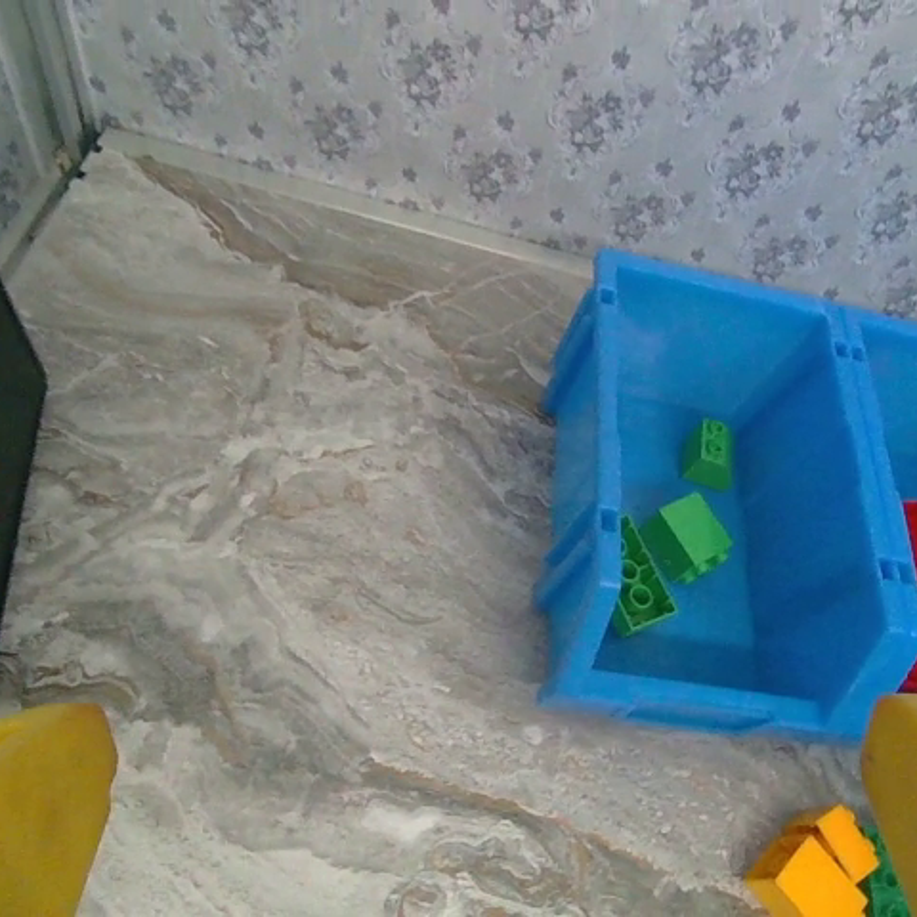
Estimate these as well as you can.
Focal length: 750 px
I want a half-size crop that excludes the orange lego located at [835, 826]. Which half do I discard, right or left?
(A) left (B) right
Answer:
B
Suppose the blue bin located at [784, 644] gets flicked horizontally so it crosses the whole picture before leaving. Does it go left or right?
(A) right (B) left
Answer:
B
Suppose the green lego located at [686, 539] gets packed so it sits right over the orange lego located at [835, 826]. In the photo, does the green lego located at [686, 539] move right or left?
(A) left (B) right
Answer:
B
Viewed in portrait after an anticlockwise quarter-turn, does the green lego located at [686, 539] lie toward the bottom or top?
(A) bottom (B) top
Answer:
B
